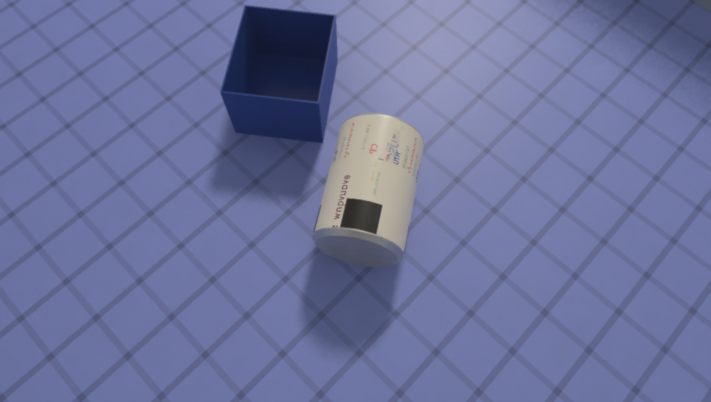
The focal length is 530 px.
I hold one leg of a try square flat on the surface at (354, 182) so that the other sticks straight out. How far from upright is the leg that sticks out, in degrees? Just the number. 18
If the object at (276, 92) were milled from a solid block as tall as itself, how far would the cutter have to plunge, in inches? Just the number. 2.5
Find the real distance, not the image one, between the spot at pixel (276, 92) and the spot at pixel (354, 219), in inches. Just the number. 7.7
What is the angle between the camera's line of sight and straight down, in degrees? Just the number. 24
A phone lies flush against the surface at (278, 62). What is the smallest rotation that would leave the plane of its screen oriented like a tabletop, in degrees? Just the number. 0
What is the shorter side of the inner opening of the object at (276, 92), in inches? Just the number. 3.2
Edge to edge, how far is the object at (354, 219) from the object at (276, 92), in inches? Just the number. 0.8
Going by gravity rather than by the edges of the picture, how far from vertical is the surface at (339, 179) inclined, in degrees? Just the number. 49
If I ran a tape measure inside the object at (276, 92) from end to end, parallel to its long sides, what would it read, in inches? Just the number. 3.7
